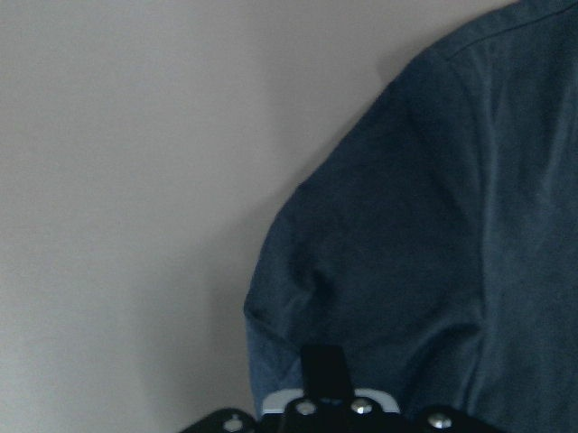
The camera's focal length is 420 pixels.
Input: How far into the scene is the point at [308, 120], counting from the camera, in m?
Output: 0.198 meters
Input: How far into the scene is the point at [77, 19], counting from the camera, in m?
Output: 0.187 meters
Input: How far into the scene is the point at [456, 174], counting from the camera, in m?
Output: 0.201 meters
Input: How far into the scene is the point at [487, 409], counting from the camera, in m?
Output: 0.195 meters
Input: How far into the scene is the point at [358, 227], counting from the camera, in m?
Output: 0.193 meters
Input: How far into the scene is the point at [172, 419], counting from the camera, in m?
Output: 0.165 meters
